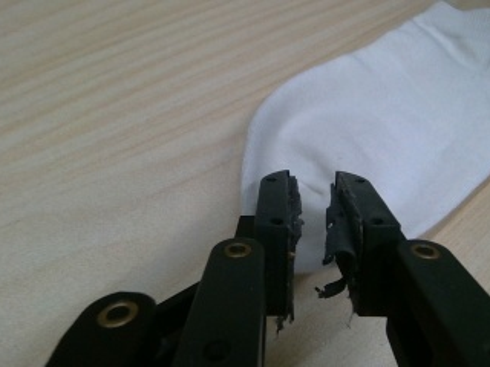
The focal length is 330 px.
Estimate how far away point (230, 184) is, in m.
0.12
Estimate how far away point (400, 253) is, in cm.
6.5
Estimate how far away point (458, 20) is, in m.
0.19
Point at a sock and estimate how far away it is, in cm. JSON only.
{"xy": [405, 115], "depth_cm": 14.8}
